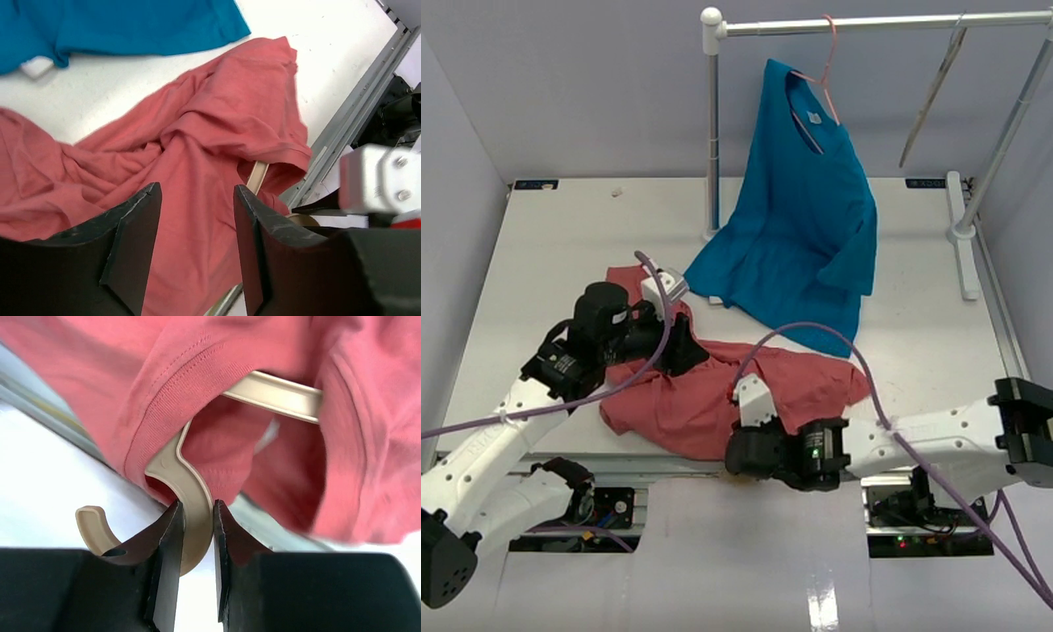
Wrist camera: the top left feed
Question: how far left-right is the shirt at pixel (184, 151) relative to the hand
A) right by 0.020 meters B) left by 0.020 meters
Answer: B

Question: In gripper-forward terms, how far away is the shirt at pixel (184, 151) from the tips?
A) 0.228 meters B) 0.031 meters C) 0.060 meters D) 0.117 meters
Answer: D

